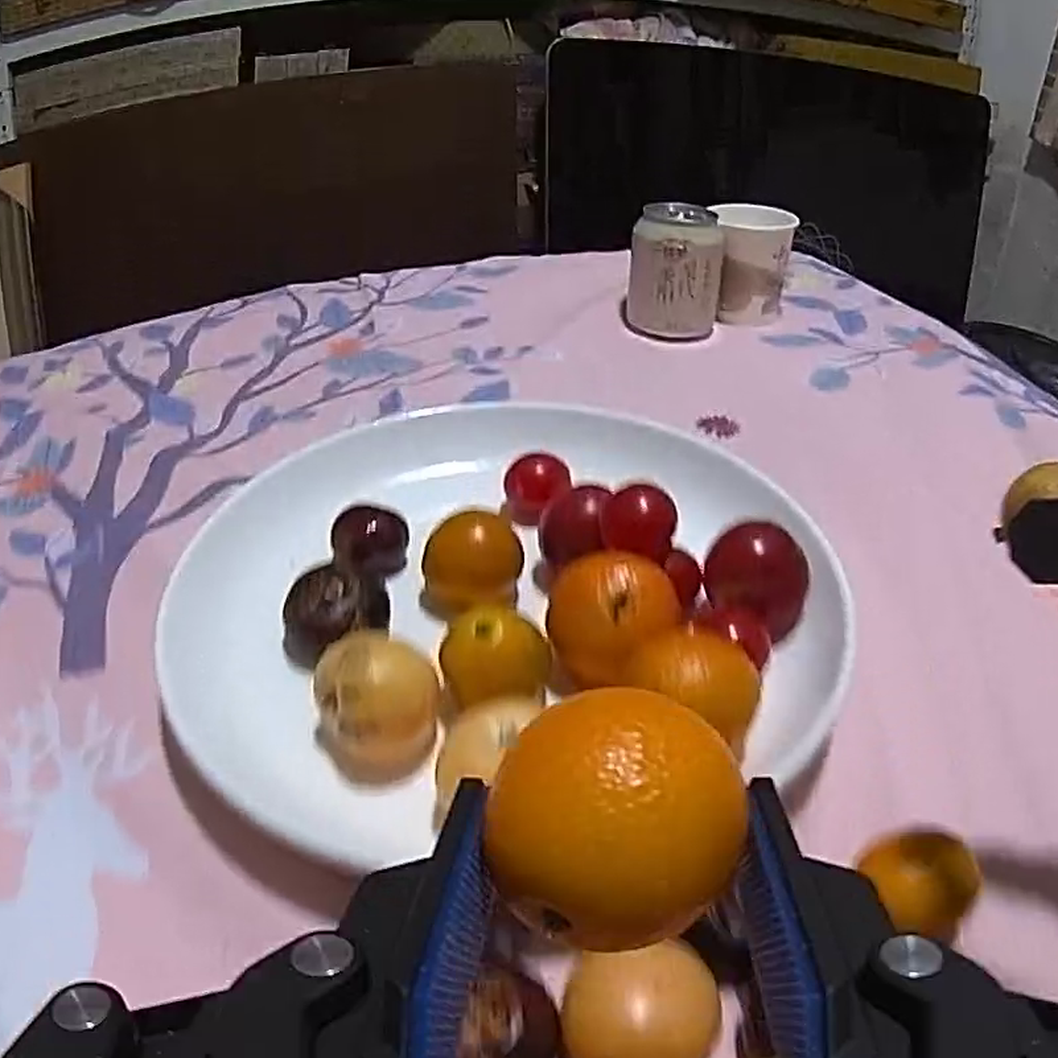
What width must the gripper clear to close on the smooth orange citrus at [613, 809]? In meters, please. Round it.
about 0.03 meters
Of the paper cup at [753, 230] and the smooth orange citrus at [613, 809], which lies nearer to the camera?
the smooth orange citrus
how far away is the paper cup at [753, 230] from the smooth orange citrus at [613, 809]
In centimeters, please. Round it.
about 54 centimeters
